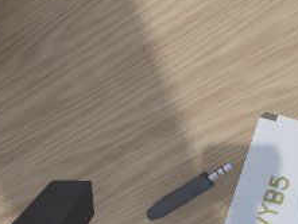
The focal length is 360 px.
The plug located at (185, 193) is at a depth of 7.1 inches.
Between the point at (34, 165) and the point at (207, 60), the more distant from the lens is the point at (34, 165).
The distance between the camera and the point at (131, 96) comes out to 7.1 inches.
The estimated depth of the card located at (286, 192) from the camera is 7.0 inches.
